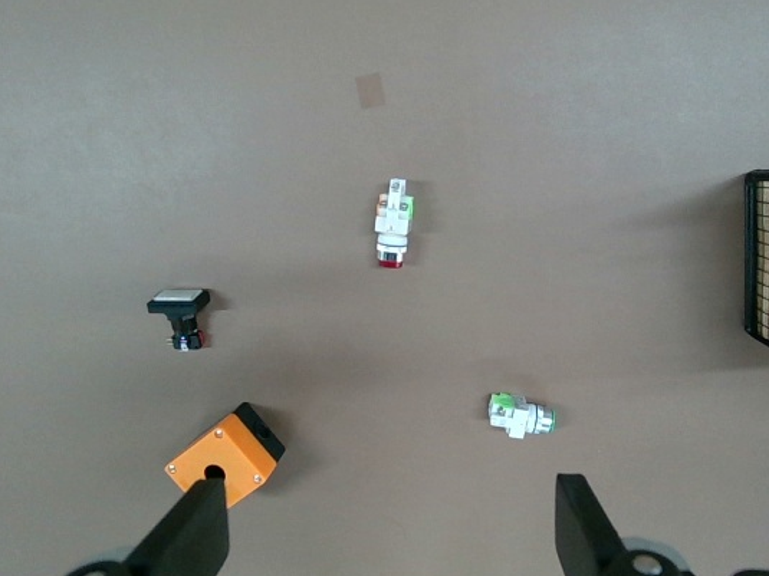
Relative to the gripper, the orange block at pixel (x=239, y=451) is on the left.
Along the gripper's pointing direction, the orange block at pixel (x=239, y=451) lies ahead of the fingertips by 0.36 meters.
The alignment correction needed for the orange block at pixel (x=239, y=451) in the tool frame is 0.17 meters to the left and 0.14 meters down.
